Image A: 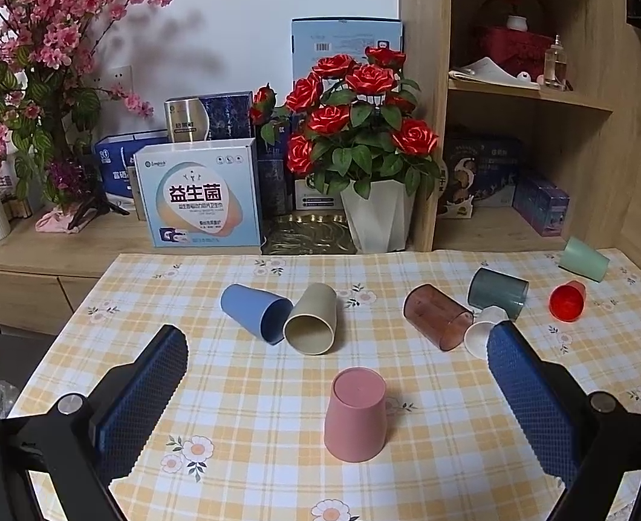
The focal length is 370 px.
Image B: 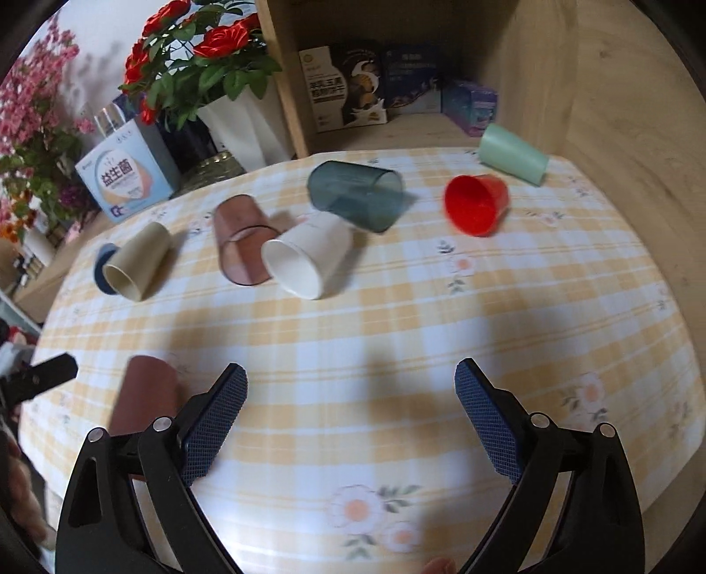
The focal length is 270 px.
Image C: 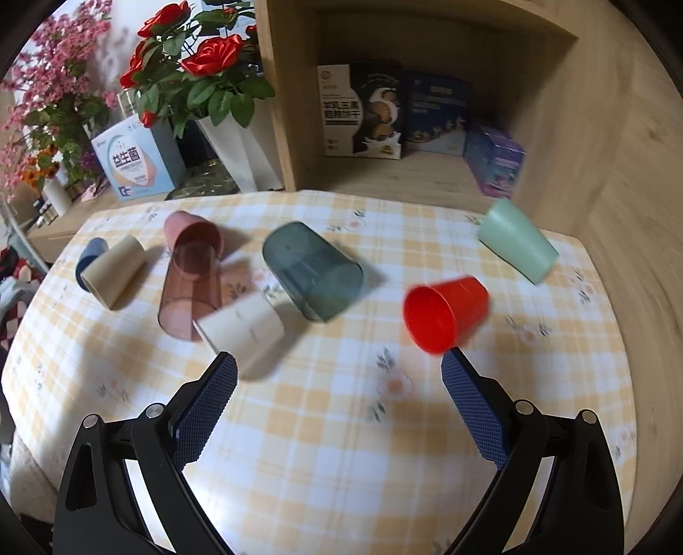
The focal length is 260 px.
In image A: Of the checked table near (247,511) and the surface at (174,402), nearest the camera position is the checked table near (247,511).
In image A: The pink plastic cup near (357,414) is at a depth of 34 cm.
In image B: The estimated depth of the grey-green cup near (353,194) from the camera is 27 cm.
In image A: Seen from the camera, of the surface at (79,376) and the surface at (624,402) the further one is the surface at (79,376).
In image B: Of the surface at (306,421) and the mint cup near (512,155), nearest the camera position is the surface at (306,421).
